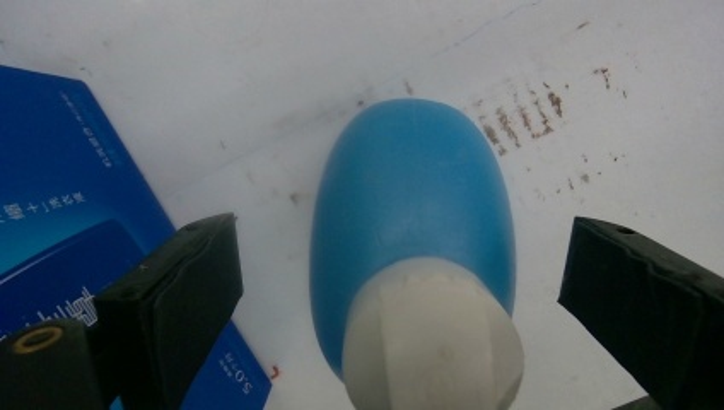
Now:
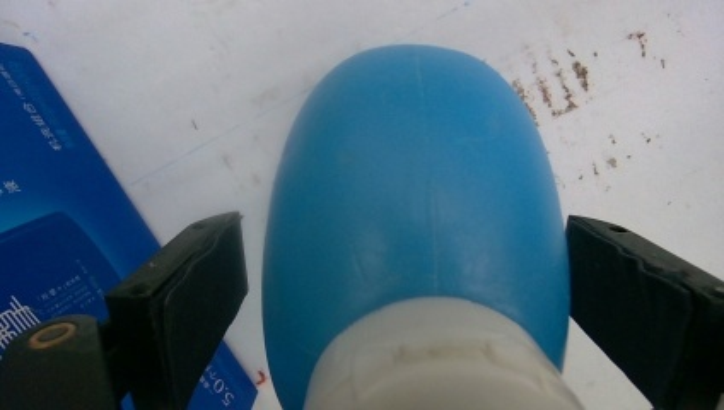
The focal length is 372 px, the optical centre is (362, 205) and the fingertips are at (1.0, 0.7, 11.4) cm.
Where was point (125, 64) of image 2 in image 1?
[165, 93]
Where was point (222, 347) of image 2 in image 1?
[239, 343]
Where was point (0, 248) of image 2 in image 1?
[72, 248]
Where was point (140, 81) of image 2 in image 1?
[177, 108]
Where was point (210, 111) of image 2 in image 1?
[237, 134]
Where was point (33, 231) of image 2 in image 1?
[94, 235]
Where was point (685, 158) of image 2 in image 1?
[648, 174]
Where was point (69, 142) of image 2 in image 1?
[117, 160]
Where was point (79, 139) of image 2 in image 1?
[123, 158]
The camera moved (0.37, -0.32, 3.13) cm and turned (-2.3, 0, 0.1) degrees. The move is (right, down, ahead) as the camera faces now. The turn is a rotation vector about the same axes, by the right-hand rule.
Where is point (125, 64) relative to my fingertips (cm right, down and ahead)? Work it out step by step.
In image 1: (165, 93)
Lens distortion: small
Corrected for the turn = (165, 93) rotated by (2.3, 0, -0.1) degrees = (162, 77)
Disparity in x = 162 - 125 = 37 px
Pixels from centre = 162 - 362 = -200 px
Depth = (focal length × move right - pixels from centre × move ahead) / disparity = (372 × 0.37 - (-200) × 3.13) / 37 = (137.64 - (-626)) / 37 = 763.64 / 37 = 20.6 cm
Right of the camera ≈ -13.3 cm
Down from the camera ≈ -7.9 cm
Offset = (right, down, depth) - fingertips = (-13.3, -7.9, 20.6) - (1.0, 0.7, 11.4) = (-14.3, -8.6, 9.2) cm
Between the fingers? no
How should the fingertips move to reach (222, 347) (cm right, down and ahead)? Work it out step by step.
In image 1: (239, 343)
Lens distortion: small
Corrected for the turn = (239, 343) rotated by (2.3, 0, -0.1) degrees = (241, 326)
Disparity in y = 326 - 347 = -21 px
Pixels from centre = 326 - 205 = 121 px
Depth = (focal length × move down - pixels from centre × move ahead) / disparity = (372 × (-0.32) - 121 × 3.13) / (-21) = (-119.04 - 378.73) / (-21) = -497.77 / (-21) = 23.7 cm
Right of the camera = (x - centre x) × depth / focal length = (222 - 362) × 23.7 / 372 = -8.9 cm
Down from the camera = (y - centre y) × depth / focal length = (347 - 205) × 23.7 / 372 = 9.0 cm
Offset = (right, down, depth) - fingertips = (-8.9, 9.0, 23.7) - (1.0, 0.7, 11.4) = (-9.9, 8.3, 12.3) cm
Between the fingers? no
